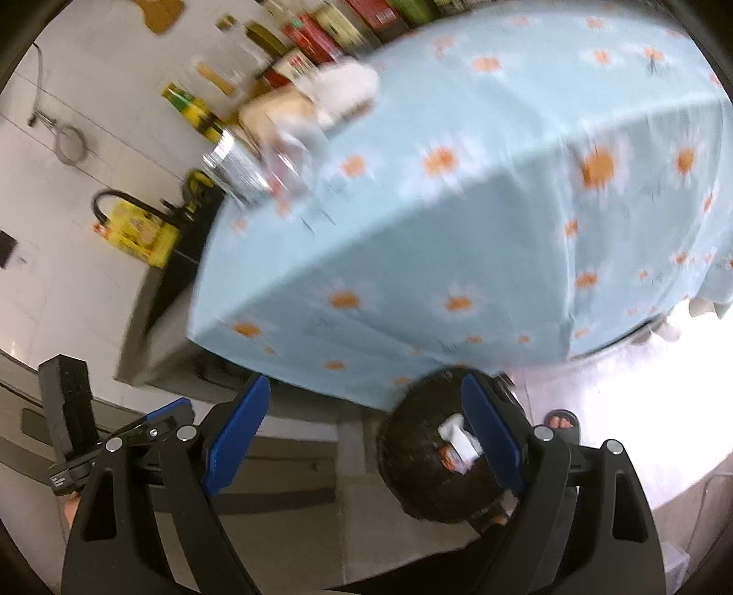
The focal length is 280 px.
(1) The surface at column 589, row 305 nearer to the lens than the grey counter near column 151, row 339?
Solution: Yes.
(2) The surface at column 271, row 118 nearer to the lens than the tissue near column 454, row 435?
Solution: Yes.
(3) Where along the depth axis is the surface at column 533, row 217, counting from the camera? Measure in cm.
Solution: 14.2cm.
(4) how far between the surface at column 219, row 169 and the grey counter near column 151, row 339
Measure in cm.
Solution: 39.3cm.
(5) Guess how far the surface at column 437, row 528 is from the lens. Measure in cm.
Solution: 71.9cm.
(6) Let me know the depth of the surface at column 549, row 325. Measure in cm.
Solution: 28.3cm.
